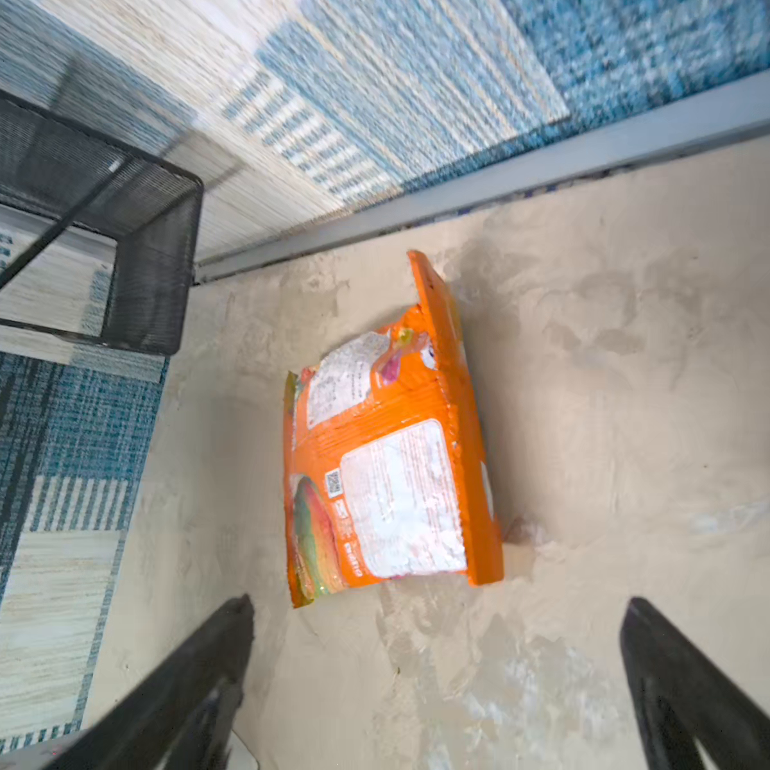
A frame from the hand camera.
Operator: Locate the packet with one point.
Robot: [385, 460]
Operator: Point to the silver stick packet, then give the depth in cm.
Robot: Not in the image.
